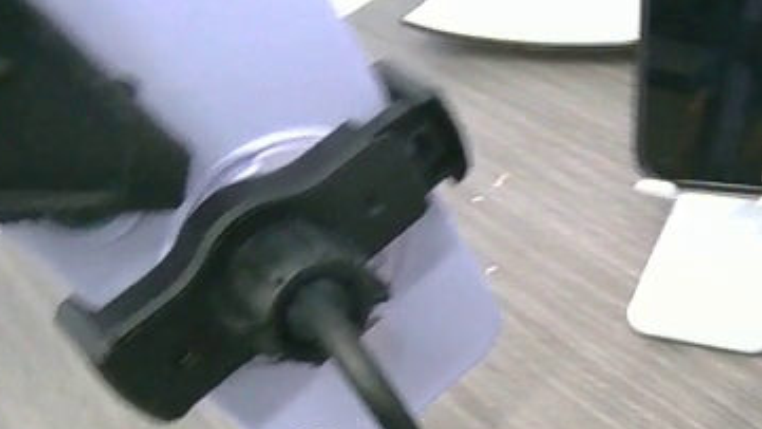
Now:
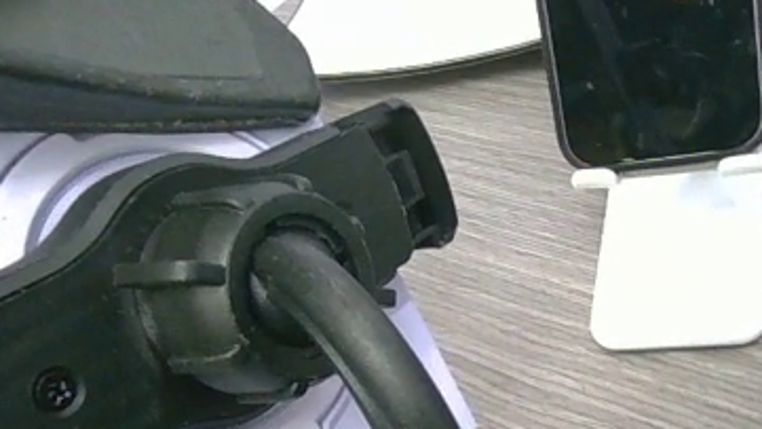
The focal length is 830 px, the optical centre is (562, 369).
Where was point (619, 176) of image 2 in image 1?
[679, 190]
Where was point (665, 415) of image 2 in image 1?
[671, 397]
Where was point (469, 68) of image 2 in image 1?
[595, 51]
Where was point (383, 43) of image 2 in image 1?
[524, 14]
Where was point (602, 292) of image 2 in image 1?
[648, 282]
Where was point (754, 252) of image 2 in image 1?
out of view
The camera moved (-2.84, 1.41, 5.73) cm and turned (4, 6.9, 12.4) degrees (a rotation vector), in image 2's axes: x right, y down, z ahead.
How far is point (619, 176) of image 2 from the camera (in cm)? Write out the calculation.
Match in image 1: (679, 190)
Lens distortion: small
Corrected for the turn = (679, 190) rotated by (-4, -6.9, -12.4) degrees = (544, 241)
Parallax in x = 544 - 619 = -75 px
Pixels from centre = 544 - 562 = -18 px
Depth = (focal length * move right - pixels from centre * move ahead) / parallax = (830 * (-2.84) - (-18) * 5.73) / (-75) = (-2357.2 - (-103.14)) / (-75) = -2254.06 / (-75) = 30.1 cm
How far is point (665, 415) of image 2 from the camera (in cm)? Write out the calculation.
Match in image 1: (671, 397)
Lens distortion: small
Corrected for the turn = (671, 397) rotated by (-4, -6.9, -12.4) degrees = (581, 441)
Parallax in x = 581 - 665 = -84 px
Pixels from centre = 581 - 562 = 19 px
Depth = (focal length * move right - pixels from centre * move ahead) / parallax = (830 * (-2.84) - 19 * 5.73) / (-84) = (-2357.2 - 108.87) / (-84) = -2466.07 / (-84) = 29.4 cm
